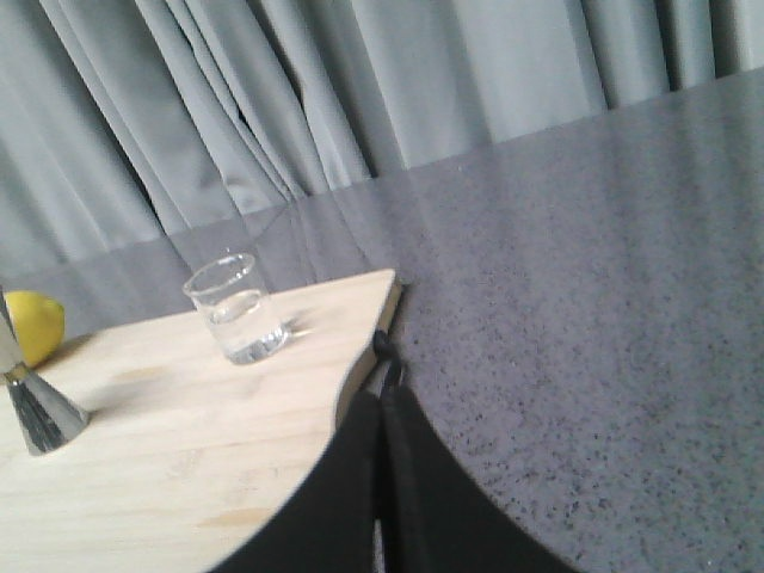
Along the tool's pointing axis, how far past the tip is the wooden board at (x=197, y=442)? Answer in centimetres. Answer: ~17.2 centimetres
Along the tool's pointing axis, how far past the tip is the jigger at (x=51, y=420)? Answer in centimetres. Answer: ~21.7 centimetres
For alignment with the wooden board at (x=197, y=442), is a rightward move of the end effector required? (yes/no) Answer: no
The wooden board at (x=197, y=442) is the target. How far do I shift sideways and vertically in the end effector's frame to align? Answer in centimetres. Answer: left: 10.2 centimetres, down: 12.9 centimetres
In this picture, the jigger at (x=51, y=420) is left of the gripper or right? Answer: left
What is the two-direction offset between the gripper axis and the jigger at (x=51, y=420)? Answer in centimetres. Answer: left: 20.6 centimetres, down: 14.5 centimetres
